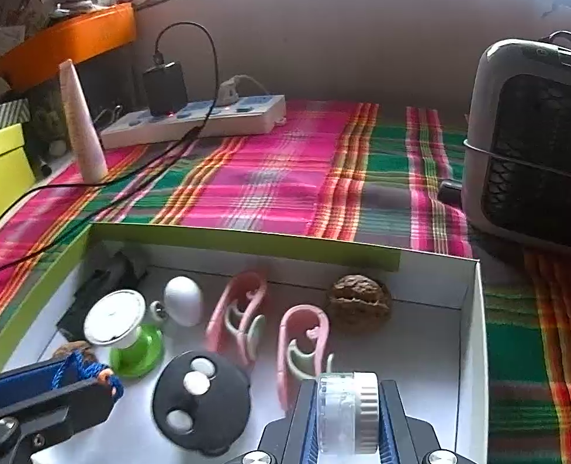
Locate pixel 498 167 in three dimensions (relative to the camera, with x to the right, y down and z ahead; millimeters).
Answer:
(120, -43, 181)

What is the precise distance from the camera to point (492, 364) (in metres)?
0.142

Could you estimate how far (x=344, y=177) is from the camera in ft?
0.960

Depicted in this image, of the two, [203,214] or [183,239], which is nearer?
[183,239]

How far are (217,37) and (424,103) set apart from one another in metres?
0.347

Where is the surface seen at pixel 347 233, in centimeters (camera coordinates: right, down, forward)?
(4.0, 0.1, 23.3)

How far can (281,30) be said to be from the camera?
0.502 metres

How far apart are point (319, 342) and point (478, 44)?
1.612 feet

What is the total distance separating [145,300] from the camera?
205 millimetres

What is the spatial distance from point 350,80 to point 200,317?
453 millimetres

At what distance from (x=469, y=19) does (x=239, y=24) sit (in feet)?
1.127

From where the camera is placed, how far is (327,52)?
1.643 feet

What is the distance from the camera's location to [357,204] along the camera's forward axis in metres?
0.256

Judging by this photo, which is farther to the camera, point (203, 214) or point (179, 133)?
point (179, 133)

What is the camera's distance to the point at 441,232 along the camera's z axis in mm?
224

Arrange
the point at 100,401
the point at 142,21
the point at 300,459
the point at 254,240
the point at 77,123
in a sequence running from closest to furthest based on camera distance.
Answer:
1. the point at 300,459
2. the point at 100,401
3. the point at 254,240
4. the point at 77,123
5. the point at 142,21

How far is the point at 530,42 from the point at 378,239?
15.9 centimetres

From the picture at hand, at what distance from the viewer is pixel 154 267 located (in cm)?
22.6

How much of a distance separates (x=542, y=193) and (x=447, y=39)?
1.225 feet

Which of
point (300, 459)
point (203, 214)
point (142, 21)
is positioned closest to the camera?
point (300, 459)

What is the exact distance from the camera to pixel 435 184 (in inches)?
10.87

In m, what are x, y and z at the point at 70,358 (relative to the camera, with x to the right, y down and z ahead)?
(-0.094, 0.047, 0.126)

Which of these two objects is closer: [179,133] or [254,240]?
[254,240]
